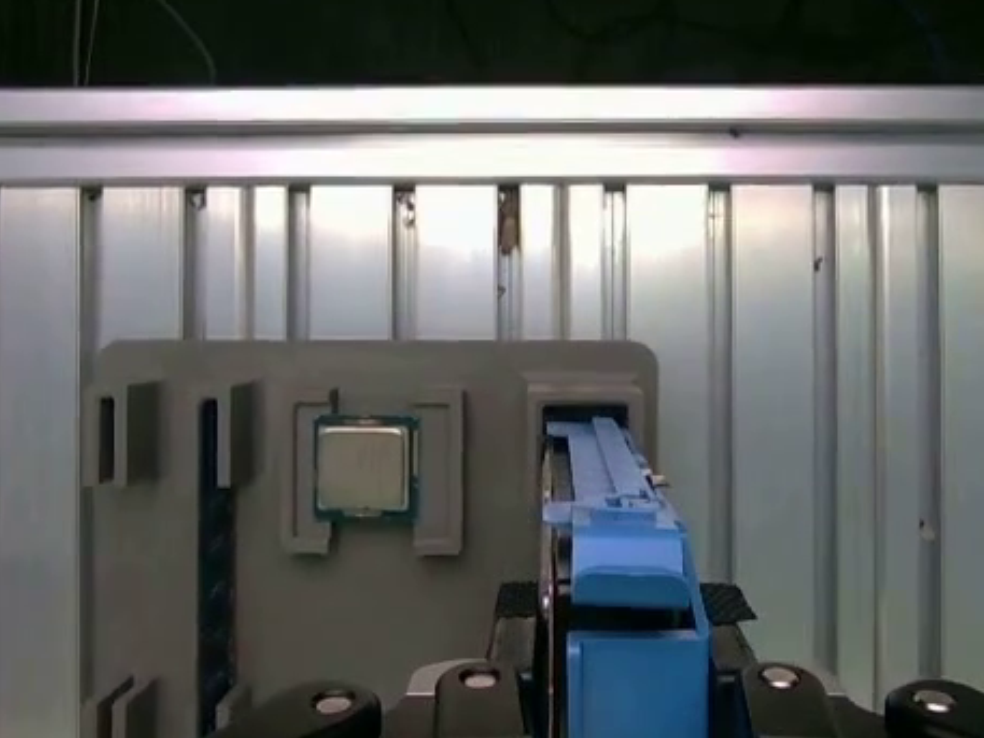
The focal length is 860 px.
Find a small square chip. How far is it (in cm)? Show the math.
Pixel: (362, 452)
Opposite edges: (315, 467), (414, 467)
Apparent size = 414 − 315 = 99 px
Physical size ≈ 3.5 cm
Depth = focal length × physical size / apparent size = 860 × 3.5 / 99 = 30.4 cm
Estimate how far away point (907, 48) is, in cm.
115.5
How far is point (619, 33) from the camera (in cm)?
115.2
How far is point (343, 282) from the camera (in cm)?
32.4
